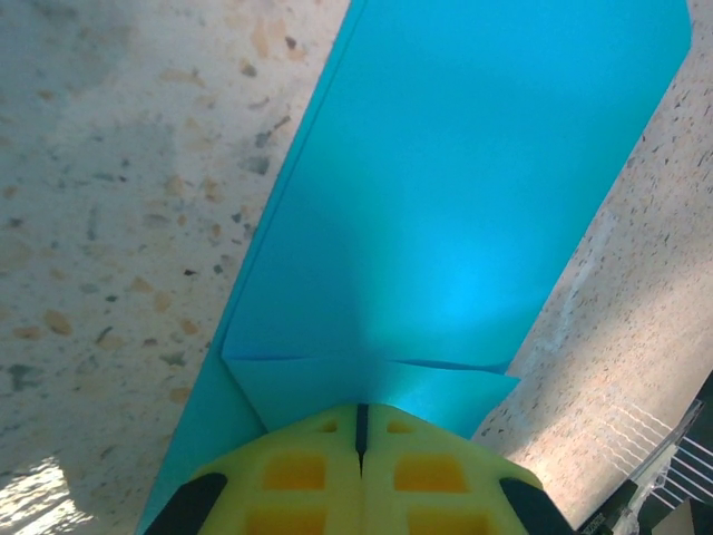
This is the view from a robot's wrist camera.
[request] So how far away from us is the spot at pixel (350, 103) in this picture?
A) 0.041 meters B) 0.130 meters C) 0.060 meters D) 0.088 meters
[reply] C
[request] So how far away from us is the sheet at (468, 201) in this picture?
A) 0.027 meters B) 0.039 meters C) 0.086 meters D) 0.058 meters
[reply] C
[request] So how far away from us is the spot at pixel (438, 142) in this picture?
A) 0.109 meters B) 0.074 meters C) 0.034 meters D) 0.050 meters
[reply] B
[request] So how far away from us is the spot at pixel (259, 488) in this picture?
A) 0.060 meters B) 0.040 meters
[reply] A
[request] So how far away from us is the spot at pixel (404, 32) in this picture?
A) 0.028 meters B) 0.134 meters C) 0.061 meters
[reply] C
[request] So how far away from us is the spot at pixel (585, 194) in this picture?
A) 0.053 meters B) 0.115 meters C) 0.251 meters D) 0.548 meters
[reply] B
